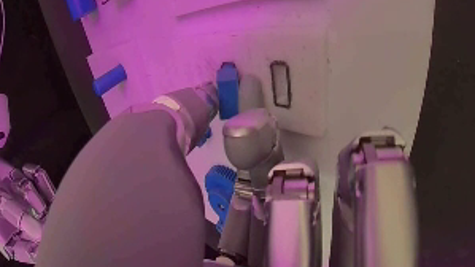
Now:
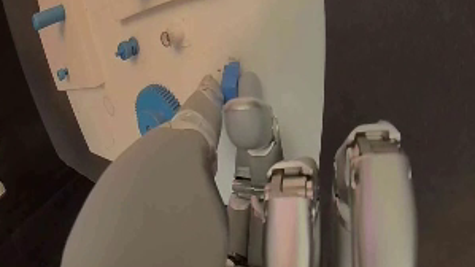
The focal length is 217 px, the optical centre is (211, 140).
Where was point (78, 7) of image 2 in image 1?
[140, 70]
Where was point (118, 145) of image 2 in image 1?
hidden
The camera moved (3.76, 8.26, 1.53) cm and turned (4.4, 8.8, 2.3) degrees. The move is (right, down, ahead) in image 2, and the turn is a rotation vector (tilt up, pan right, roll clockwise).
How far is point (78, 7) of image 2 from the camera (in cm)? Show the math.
Match in image 1: (140, 70)
Lens distortion: too large to triangulate
Depth: about 20.1 cm
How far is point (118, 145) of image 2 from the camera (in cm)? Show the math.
Match in image 1: hidden, so can't triangulate
Depth: about 30.3 cm
